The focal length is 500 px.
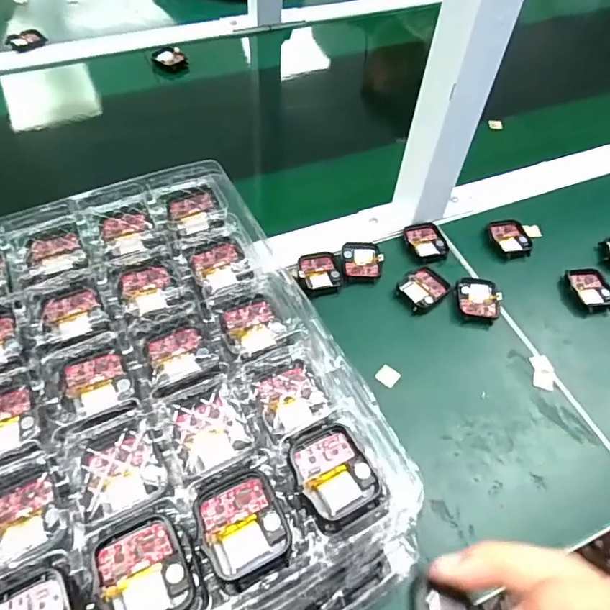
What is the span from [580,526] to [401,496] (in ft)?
0.566

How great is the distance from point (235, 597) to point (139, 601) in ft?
0.136

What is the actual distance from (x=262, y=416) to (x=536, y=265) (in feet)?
1.113

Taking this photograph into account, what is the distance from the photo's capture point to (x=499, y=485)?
36.1cm

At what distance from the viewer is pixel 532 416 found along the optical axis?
39.4 centimetres

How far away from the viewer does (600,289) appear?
461mm

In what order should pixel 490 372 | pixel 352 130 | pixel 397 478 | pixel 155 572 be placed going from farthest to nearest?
pixel 352 130 → pixel 490 372 → pixel 397 478 → pixel 155 572

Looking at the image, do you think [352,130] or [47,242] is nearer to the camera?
[47,242]

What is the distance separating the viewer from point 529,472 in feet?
1.203

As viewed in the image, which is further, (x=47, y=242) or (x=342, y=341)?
(x=342, y=341)

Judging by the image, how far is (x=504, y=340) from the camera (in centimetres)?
43.1

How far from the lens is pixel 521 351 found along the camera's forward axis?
1.401 ft

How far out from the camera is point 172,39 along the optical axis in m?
0.732

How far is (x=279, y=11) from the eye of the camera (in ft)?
2.379

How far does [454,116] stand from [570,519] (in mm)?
316

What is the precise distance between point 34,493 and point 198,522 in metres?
0.089

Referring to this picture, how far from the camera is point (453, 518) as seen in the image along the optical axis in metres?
0.347

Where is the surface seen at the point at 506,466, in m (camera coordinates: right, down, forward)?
(0.150, 0.120, 0.368)

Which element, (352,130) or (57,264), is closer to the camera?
(57,264)

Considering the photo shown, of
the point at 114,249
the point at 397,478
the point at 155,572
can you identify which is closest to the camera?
the point at 155,572

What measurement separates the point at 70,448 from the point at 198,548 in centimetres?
9.0

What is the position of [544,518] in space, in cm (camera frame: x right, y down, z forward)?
(16.9, 15.0, 34.9)

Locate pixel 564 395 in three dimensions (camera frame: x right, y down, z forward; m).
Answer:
(0.211, 0.074, 0.404)
